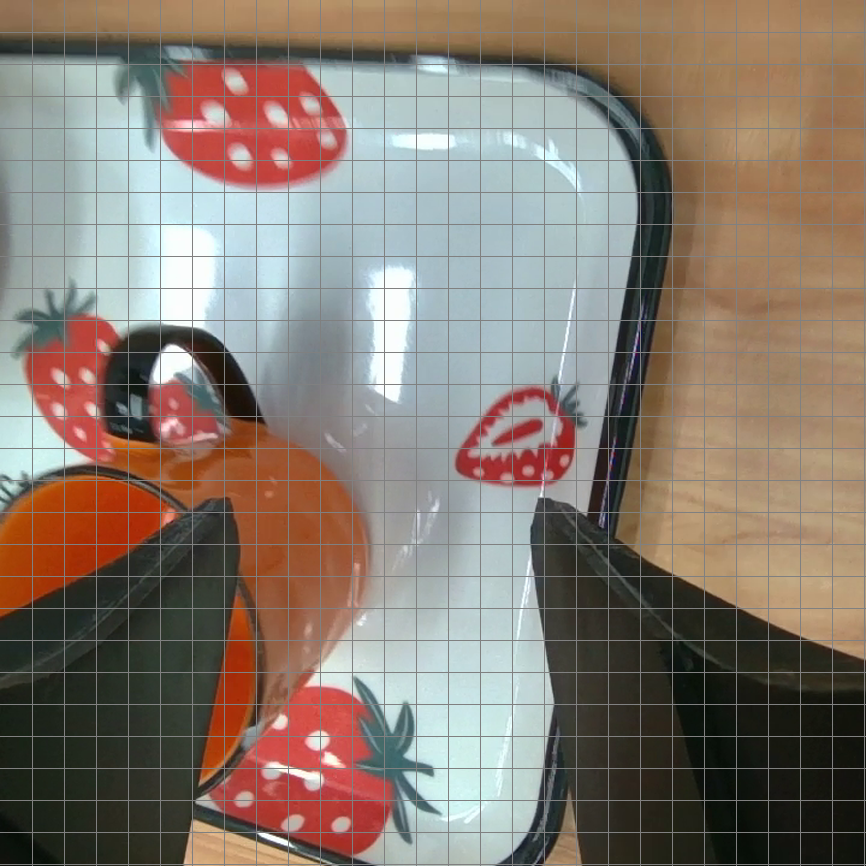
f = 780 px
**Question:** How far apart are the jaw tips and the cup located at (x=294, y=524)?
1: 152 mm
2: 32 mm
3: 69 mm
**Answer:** 3

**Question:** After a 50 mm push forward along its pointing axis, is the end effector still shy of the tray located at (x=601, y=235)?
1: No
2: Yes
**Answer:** 2

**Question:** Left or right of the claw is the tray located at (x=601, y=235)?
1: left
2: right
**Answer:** 2

